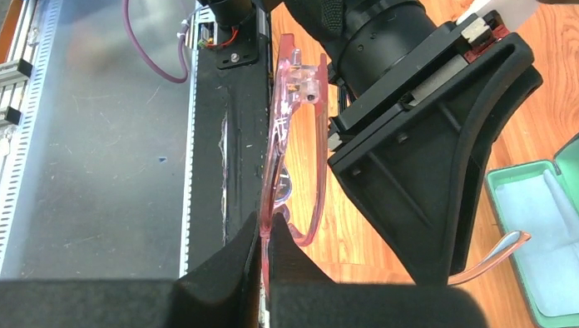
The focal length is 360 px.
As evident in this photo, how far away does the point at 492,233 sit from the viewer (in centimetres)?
38.3

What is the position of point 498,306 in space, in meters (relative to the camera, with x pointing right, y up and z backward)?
(0.211, -0.144, -0.357)

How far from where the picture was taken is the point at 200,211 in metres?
0.490

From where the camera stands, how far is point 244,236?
0.378ft

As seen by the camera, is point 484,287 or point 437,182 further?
point 484,287

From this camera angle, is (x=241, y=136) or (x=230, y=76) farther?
(x=230, y=76)

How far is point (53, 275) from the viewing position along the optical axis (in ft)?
1.718

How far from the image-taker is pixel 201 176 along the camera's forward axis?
1.670ft

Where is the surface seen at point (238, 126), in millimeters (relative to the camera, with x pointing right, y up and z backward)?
(-75, 55, -525)

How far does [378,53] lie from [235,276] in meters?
0.148

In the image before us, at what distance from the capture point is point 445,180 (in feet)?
0.561

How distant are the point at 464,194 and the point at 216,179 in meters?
0.360

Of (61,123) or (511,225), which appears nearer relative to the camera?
(511,225)

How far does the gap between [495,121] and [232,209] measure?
35.0cm

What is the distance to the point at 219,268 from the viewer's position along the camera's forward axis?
3.45 inches

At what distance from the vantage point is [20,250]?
0.560 meters

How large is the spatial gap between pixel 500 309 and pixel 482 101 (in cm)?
29.8
